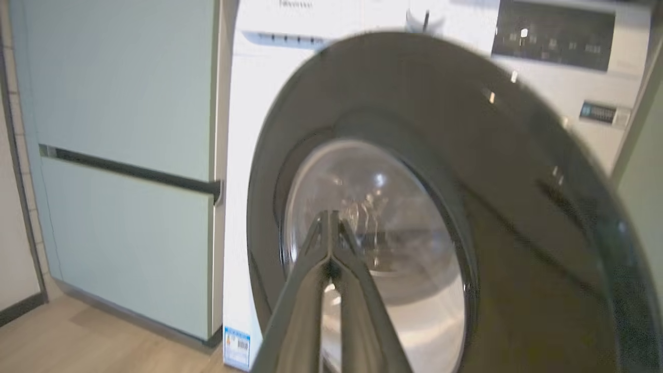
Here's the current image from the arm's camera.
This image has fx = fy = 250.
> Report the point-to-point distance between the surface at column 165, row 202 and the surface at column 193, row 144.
around 6.0 in
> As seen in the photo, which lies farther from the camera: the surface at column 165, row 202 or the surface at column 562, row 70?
the surface at column 165, row 202
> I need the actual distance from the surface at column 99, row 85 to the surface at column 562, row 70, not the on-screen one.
around 31.1 in
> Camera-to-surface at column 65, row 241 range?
around 25.4 in
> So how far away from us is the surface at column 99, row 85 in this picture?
around 19.4 in
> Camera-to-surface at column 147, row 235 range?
around 22.3 in
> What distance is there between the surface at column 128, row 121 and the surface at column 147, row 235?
around 9.9 in
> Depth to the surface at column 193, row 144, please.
around 18.7 in
